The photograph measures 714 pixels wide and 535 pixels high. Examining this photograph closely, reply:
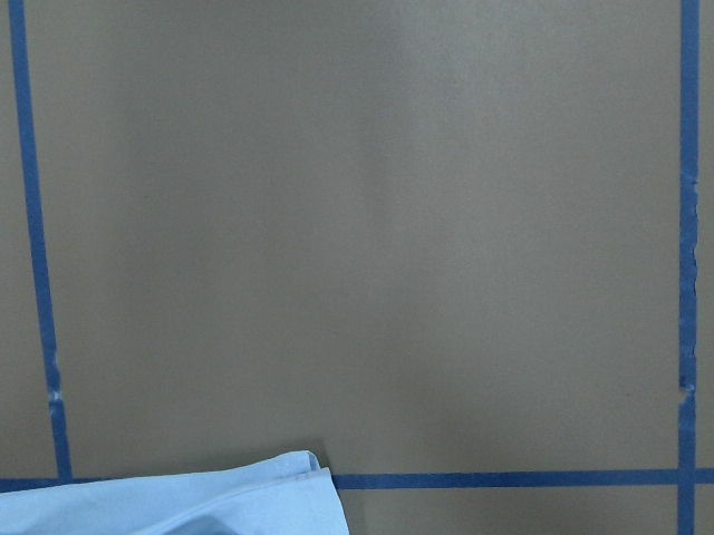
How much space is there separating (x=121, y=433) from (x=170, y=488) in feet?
0.159

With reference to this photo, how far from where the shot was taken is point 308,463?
323mm

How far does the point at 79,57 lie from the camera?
0.318 m

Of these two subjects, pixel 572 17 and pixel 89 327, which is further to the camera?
pixel 89 327

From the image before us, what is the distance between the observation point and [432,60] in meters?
0.305

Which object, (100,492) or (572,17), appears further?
(100,492)

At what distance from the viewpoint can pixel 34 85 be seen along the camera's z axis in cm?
32.2

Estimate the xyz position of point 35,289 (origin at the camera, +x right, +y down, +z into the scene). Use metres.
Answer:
(-0.209, 0.015, 0.332)

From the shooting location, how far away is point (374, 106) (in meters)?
0.309

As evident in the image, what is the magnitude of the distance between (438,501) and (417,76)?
10.33 inches

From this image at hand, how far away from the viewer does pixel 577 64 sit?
30.0cm

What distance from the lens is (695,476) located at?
0.313 metres

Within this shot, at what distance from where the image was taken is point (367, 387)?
0.324m

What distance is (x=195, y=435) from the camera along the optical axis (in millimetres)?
333

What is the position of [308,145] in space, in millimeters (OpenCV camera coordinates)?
(-30, -73, 314)

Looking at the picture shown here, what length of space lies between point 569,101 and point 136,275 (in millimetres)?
284

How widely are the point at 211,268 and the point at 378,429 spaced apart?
147 millimetres

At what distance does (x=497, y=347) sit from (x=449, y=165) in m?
0.115

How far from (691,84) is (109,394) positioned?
1.319 ft

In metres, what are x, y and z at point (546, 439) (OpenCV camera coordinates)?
(0.116, 0.107, 0.318)

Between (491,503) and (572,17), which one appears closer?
(572,17)
